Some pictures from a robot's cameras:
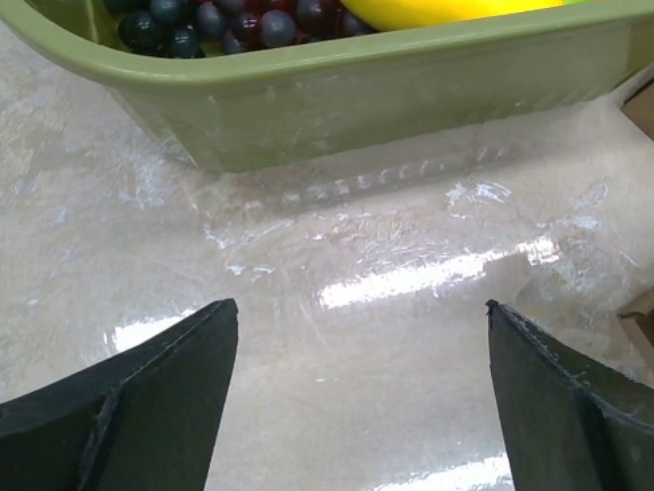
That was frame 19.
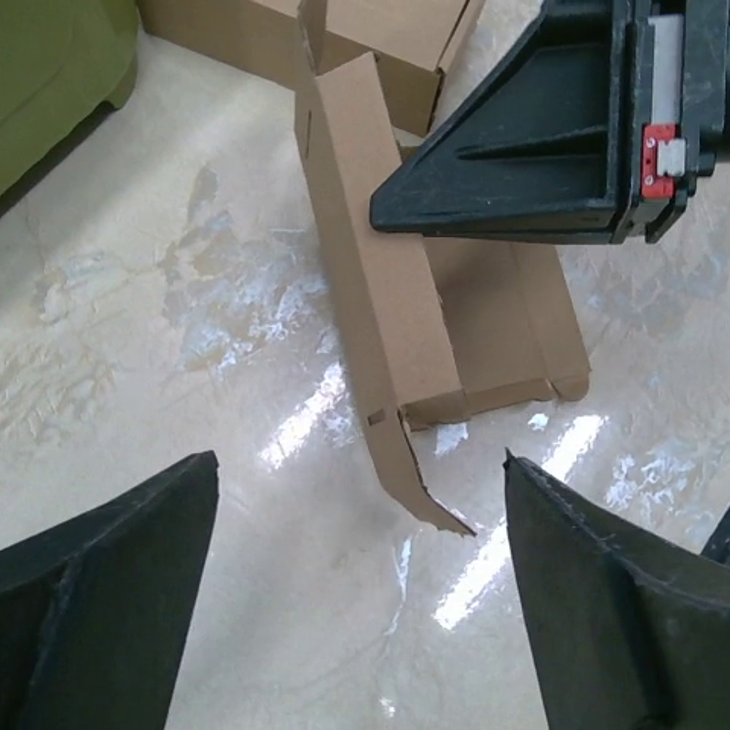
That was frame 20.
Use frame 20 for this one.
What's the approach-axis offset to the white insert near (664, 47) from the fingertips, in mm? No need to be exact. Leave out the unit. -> 85
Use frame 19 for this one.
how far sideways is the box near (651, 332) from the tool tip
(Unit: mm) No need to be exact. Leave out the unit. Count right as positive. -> 183
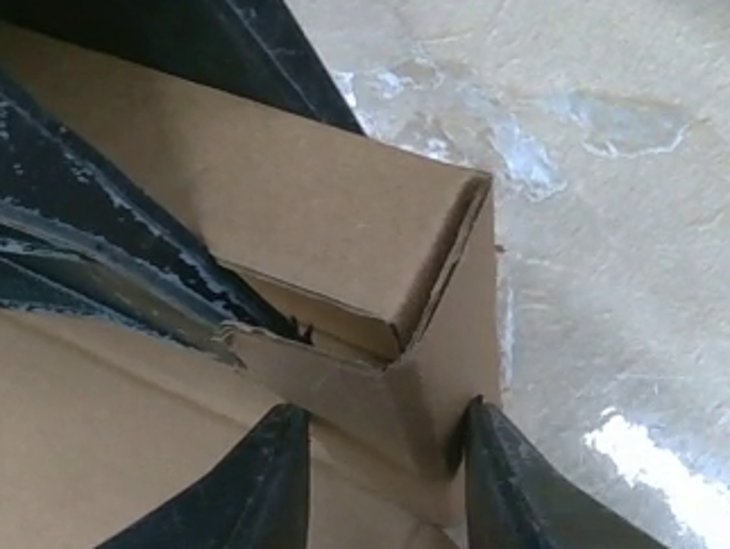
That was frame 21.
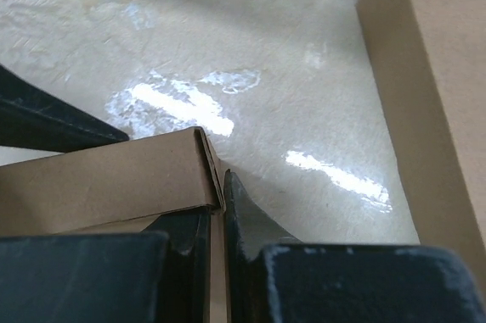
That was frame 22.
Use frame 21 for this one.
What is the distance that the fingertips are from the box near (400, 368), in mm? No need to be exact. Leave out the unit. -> 41
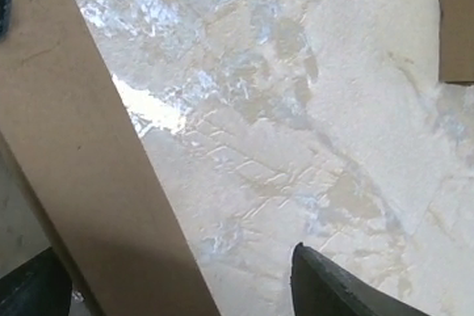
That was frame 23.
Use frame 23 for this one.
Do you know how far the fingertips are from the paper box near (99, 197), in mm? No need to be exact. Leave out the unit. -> 44
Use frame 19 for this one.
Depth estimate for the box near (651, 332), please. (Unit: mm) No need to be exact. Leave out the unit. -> 343
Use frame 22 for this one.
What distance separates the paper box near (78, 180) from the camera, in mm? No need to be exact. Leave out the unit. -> 96
